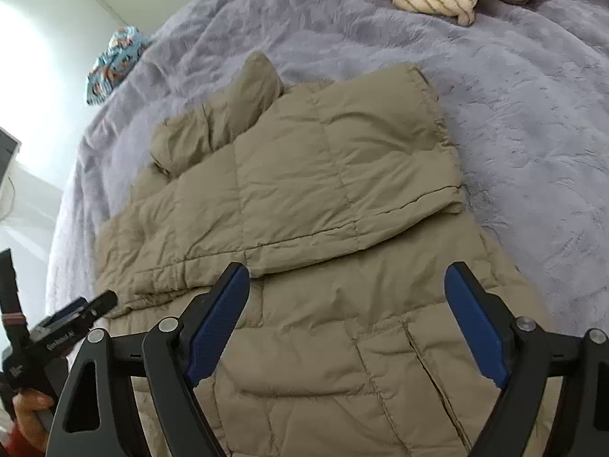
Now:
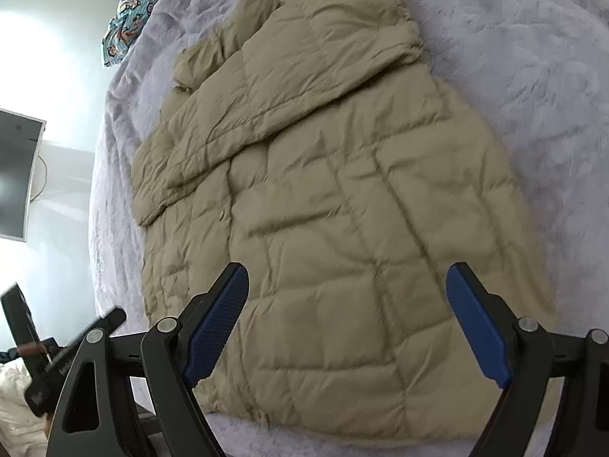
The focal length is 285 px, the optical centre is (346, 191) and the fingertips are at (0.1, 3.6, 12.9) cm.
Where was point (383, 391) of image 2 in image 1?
out of view
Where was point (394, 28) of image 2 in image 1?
[433, 156]
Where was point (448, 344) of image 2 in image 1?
out of view
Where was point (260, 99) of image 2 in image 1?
[257, 226]
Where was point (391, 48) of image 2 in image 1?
[436, 191]
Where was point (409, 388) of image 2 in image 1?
out of view
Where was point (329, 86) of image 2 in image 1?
[353, 232]
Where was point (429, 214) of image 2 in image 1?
[471, 400]
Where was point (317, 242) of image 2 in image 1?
[333, 420]
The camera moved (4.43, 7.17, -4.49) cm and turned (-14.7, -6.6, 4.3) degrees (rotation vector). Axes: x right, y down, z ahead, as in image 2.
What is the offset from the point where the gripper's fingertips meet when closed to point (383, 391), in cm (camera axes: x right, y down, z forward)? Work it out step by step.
Match in image 1: out of view, so can't triangulate
Depth ≈ 17.1 cm
Right of the camera ≈ 2.8 cm
Down from the camera ≈ 14.7 cm
Offset = (right, down, depth) - fingertips = (2.8, 14.7, 17.1) - (0.1, 3.6, 12.9) = (2.7, 11.1, 4.2) cm
Is that point where the fingertips would close? no
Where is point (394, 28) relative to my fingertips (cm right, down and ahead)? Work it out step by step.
Match in image 1: (433, 156)
Lens distortion: large, but it mostly cancels out here
Corrected for the turn = (433, 156) rotated by (14.7, 6.6, -4.3) degrees = (472, 65)
Disparity in x = 472 - 394 = 78 px
Pixels from centre = 472 - 346 = 126 px
Depth = (focal length × move right - pixels from centre × move ahead) / disparity = (285 × 4.43 - 126 × (-4.49)) / 78 = (1262.55 - (-565.74)) / 78 = 1828.29 / 78 = 23.4 cm
Right of the camera ≈ 4.6 cm
Down from the camera ≈ -15.4 cm
Offset = (right, down, depth) - fingertips = (4.6, -15.4, 23.4) - (0.1, 3.6, 12.9) = (4.5, -19.0, 10.5) cm
Is that point where the fingertips would close? no
